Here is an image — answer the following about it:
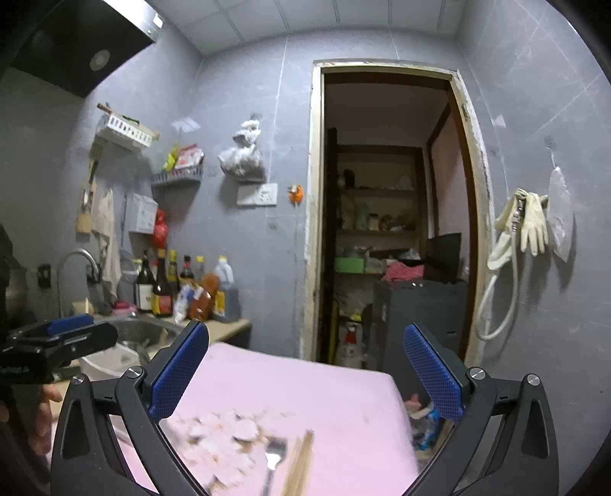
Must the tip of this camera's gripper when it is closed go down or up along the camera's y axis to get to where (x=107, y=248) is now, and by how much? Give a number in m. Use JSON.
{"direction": "up", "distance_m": 0.060}

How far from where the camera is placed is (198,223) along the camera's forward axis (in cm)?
96.6

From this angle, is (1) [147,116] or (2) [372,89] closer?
(1) [147,116]

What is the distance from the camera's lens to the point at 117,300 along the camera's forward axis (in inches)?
28.85

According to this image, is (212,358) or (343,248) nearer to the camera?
(212,358)

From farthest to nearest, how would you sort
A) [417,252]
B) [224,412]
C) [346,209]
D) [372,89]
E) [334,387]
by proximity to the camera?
[346,209], [417,252], [372,89], [334,387], [224,412]

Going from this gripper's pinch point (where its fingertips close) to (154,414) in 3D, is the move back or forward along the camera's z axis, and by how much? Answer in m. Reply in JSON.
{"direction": "back", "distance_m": 0.075}

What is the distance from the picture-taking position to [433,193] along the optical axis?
1.749 meters

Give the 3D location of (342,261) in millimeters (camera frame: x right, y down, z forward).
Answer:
(332, 54, 1955)

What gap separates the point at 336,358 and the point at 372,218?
1.254 m

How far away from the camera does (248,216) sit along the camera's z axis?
0.914 meters

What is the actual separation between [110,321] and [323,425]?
0.803 meters

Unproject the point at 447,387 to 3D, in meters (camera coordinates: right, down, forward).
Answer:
(0.054, 0.050, 0.065)

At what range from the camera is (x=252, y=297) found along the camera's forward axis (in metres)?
0.902

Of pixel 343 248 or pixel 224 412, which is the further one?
pixel 343 248

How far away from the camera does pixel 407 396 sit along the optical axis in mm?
1058

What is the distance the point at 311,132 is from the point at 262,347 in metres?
0.898

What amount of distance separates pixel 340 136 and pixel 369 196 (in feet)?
2.132

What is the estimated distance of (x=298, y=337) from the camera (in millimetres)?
865

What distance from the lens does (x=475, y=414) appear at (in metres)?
0.044

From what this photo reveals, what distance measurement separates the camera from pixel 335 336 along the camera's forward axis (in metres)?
1.836

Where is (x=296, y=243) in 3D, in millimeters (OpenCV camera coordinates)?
(-25, -43, 875)

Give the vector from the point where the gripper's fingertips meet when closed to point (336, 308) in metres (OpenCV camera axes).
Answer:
(0.284, 0.421, 1.825)

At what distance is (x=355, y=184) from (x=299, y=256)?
4.921 feet

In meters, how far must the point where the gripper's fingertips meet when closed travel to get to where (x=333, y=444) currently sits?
0.265

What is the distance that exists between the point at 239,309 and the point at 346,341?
3.576 ft

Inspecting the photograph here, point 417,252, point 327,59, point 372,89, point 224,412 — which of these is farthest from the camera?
point 417,252
